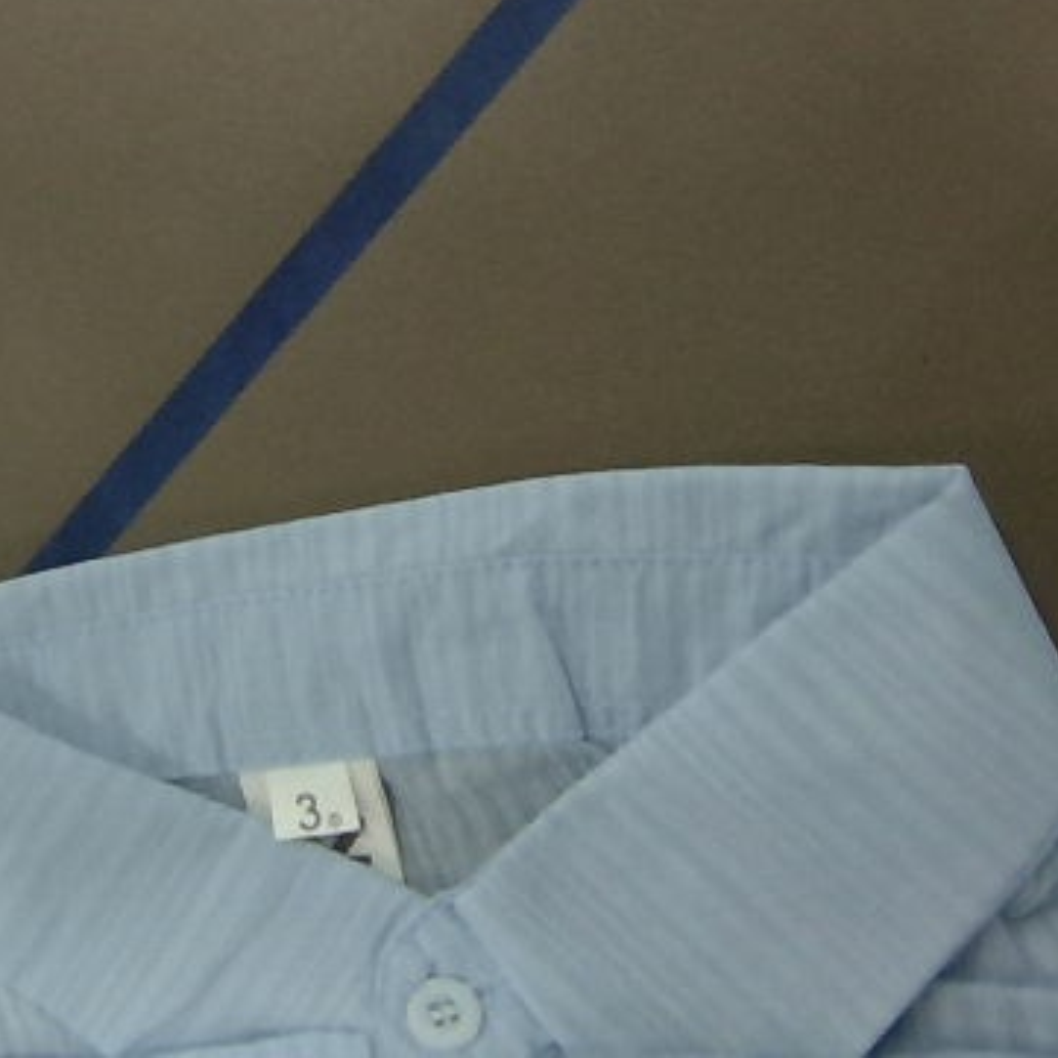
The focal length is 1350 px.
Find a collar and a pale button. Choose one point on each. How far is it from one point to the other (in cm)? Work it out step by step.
Collar: at (807, 655), depth ≈ 20.5 cm
Pale button: at (441, 1012), depth ≈ 22.4 cm
Offset in the image plane ≈ 8.3 cm
Depth offset = 22.4 - 20.5 = 1.9 cm
Distance = sqrt(offset in the image plane^2 + depth offset^2) = sqrt(8.3^2 + 1.9^2) = 8.5 cm
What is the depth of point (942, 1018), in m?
0.205
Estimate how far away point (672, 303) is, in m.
0.219
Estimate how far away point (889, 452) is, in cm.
21.1
